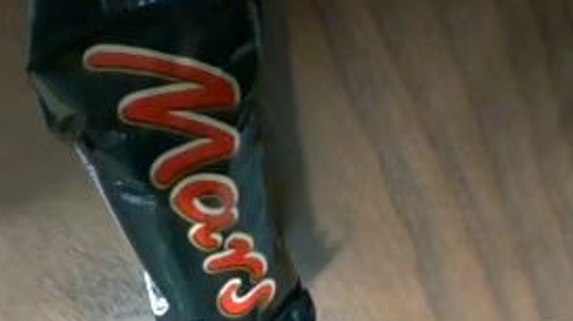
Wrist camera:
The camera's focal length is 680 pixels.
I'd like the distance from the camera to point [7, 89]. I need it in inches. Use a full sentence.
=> The range from the camera to point [7, 89] is 3.8 inches.
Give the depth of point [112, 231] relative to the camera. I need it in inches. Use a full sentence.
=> Point [112, 231] lies at roughly 4.7 inches from the camera.
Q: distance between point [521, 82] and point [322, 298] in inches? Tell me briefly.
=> Straight-line distance, point [521, 82] to point [322, 298]: 2.3 inches.
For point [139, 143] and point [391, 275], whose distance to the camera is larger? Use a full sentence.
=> Between point [139, 143] and point [391, 275], the more distant from the lens is point [391, 275].
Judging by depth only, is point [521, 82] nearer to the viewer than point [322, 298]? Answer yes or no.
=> Yes.
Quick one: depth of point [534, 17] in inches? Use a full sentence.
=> The camera sees point [534, 17] at a depth of 4.5 inches.
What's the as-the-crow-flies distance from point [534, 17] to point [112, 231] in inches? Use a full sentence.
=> Point [534, 17] and point [112, 231] sit about 3.1 inches from each other.
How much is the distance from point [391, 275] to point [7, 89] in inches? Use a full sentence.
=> The estimated distance from point [7, 89] to point [391, 275] is 3.4 inches.
